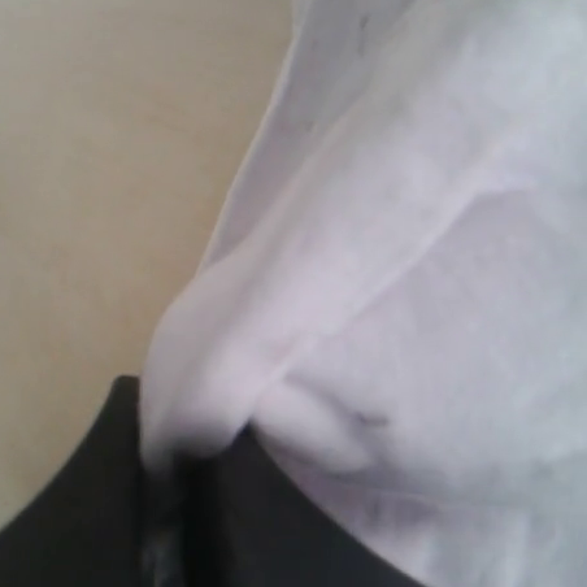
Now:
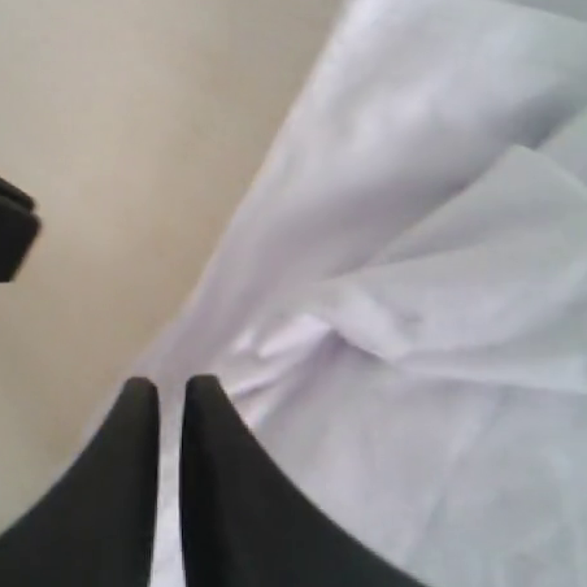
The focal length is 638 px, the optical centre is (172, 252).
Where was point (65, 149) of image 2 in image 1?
[27, 224]
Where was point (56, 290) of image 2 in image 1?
[31, 379]
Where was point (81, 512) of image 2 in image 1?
on the gripper
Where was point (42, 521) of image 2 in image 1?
on the gripper
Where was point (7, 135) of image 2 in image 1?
out of view
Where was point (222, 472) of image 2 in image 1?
on the gripper
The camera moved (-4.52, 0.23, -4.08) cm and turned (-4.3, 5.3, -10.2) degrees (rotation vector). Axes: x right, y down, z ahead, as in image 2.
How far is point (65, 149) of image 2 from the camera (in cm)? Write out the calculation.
Same point in image 1: (27, 224)
Lens distortion: small
Without the rotation = (27, 224) rotated by (4.3, -5.3, 10.2) degrees = (-26, 143)
Parallax in x = -26 - 65 = -91 px
Pixels from centre = -26 - 172 = -198 px
Depth = (focal length * move right - pixels from centre * move ahead) / parallax = (638 * (-4.52) - (-198) * (-4.08)) / (-91) = (-2883.76 - 807.84) / (-91) = -3691.6 / (-91) = 40.6 cm
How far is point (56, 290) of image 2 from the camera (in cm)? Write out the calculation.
Same point in image 1: (31, 379)
Lens distortion: small
Without the rotation = (31, 379) rotated by (4.3, -5.3, 10.2) degrees = (-47, 300)
Parallax in x = -47 - 56 = -103 px
Pixels from centre = -47 - 172 = -219 px
Depth = (focal length * move right - pixels from centre * move ahead) / parallax = (638 * (-4.52) - (-219) * (-4.08)) / (-103) = (-2883.76 - 893.52) / (-103) = -3777.28 / (-103) = 36.7 cm
